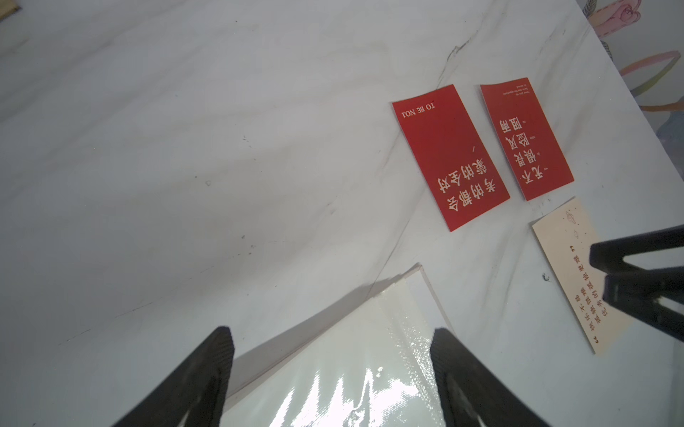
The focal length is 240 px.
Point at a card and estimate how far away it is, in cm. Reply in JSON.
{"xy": [452, 157], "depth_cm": 26.7}
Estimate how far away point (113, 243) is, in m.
0.178
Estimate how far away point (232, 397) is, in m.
0.175
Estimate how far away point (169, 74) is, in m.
0.214
